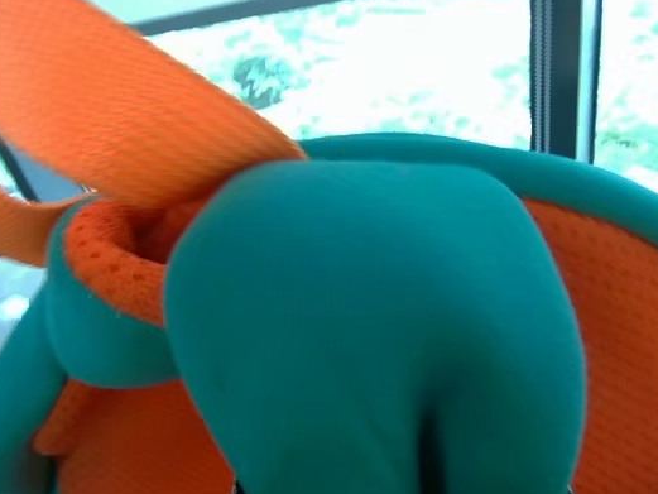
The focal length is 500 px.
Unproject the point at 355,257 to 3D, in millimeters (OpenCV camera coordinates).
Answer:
(4, 1, 67)

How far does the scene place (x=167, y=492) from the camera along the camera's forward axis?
0.320ft

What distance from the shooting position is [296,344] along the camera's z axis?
6.1cm

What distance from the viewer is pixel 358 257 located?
0.067 meters

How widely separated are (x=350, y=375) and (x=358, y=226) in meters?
0.021

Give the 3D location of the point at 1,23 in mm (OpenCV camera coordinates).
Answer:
(-53, -36, 78)

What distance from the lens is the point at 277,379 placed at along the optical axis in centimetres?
6.1

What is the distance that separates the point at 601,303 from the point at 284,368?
5.6cm

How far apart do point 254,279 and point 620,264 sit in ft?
0.197

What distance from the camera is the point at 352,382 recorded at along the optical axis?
6.1 centimetres

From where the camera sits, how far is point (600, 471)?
3.53 inches

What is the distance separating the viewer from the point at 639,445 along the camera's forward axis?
85 millimetres

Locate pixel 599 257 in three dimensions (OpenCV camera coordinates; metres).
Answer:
(0.044, 0.002, 0.082)

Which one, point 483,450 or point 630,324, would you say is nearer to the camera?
point 483,450

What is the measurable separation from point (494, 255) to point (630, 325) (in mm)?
31

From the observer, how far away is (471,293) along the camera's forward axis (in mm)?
65

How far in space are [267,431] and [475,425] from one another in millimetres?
25

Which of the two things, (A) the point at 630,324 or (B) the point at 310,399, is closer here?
(B) the point at 310,399

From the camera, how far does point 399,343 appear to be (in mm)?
62

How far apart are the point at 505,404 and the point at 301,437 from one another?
25 mm
